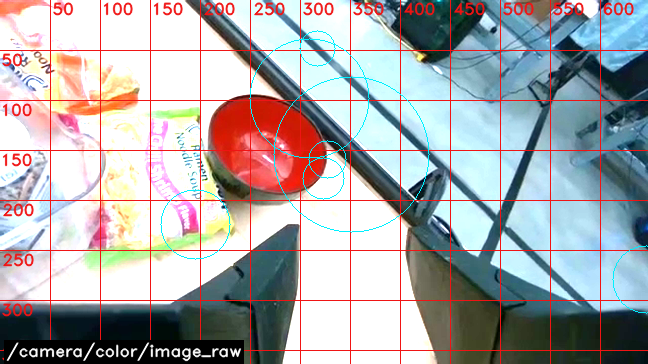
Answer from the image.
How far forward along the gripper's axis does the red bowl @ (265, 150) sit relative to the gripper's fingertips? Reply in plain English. Looks like 23.2 cm.
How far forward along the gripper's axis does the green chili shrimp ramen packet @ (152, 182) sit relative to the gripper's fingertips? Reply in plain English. About 16.0 cm along the axis.
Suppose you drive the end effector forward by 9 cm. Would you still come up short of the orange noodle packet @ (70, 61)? yep
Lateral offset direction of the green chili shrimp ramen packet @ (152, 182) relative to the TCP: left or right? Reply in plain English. Left, judging by the image.
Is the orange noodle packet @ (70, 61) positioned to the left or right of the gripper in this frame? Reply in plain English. Left for the orange noodle packet @ (70, 61).
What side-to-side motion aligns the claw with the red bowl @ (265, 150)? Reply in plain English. Approximately 7.0 cm left.
